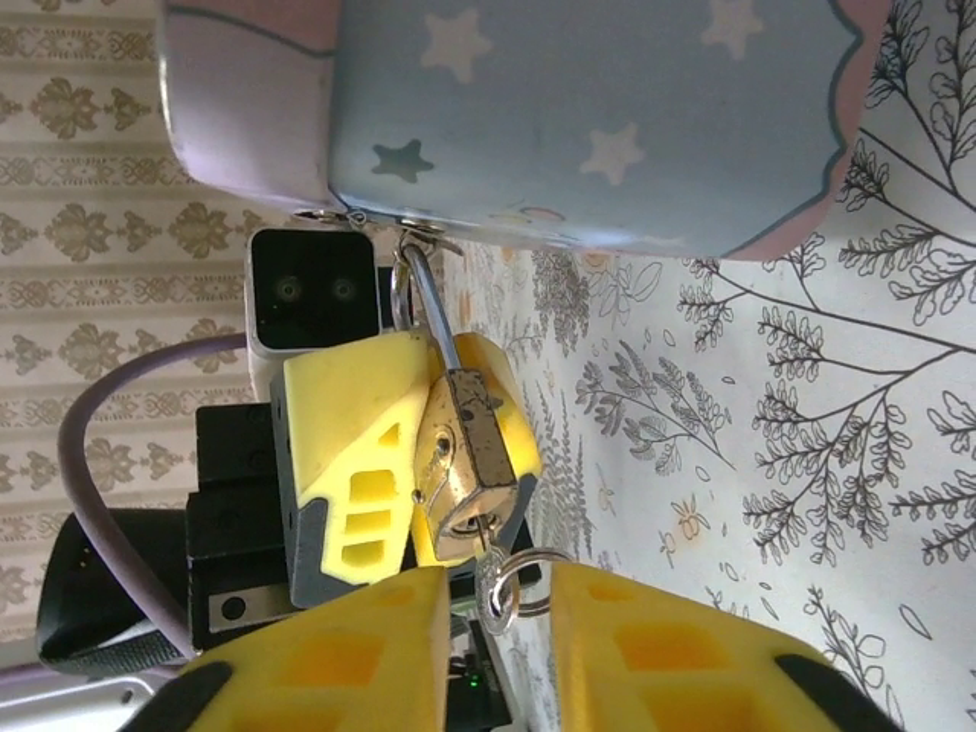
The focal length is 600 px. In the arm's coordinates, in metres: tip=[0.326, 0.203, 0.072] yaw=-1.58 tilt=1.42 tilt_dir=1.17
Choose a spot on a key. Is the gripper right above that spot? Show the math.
Key: at (491, 546)
Where the gripper would land: (841, 560)
Offset right in the image: about -0.026 m
Offset up in the image: about -0.002 m
Image right, in the arm's axes = (cos(yaw), sin(yaw)) = (cos(-1.58), sin(-1.58)) = (-0.009, -1.000)
Image up, in the arm's axes = (-sin(yaw), cos(yaw)) = (1.000, -0.009)
Move = offset right * image right + offset up * image up = -0.026 * (-0.009, -1.000) + (-0.002) * (1.000, -0.009) = (-0.002, 0.026) m
Goal = tip + move = (0.326, 0.203) + (-0.002, 0.026) = (0.324, 0.229) m
Length of the move = sqrt((-0.002)^2 + 0.026^2) = 0.026 m
Lined up (within 0.02 m)? 0.026 >= 0.02, so no
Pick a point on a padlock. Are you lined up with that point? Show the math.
Padlock: at (465, 465)
Where the gripper would land: (841, 560)
Offset right in the image: about -0.013 m
Offset up in the image: about 0.018 m
Image right, in the arm's axes = (cos(yaw), sin(yaw)) = (cos(-1.58), sin(-1.58)) = (-0.009, -1.000)
Image up, in the arm's axes = (-sin(yaw), cos(yaw)) = (1.000, -0.009)
Move = offset right * image right + offset up * image up = -0.013 * (-0.009, -1.000) + 0.018 * (1.000, -0.009) = (0.018, 0.013) m
Goal = tip + move = (0.326, 0.203) + (0.018, 0.013) = (0.344, 0.216) m
Length of the move = sqrt(0.018^2 + 0.013^2) = 0.022 m
Lined up (within 0.02 m)? 0.022 >= 0.02, so no
